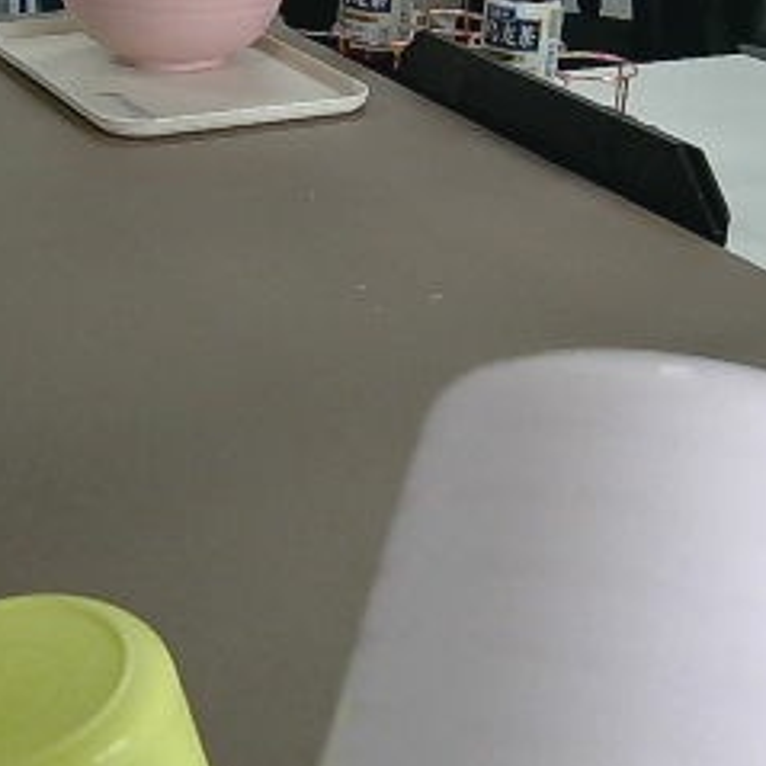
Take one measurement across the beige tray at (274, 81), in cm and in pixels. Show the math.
Actual size ≈ 26.5 cm
Opposite edges: (21, 70), (366, 97)
Size in pixels = √((366 − 21)² + (97 − 70)²) = 346 px
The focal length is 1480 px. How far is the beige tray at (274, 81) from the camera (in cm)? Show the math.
Depth = focal length × actual size / size in pixels = 1480 × 26.5 / 346 = 113.4 cm
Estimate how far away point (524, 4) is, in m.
1.19
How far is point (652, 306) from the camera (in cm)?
81.5
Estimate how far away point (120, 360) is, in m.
0.71
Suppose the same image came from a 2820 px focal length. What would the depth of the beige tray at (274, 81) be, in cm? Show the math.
Depth = focal length × actual size / size in pixels = 2820 × 26.5 / 346 = 216.0 cm
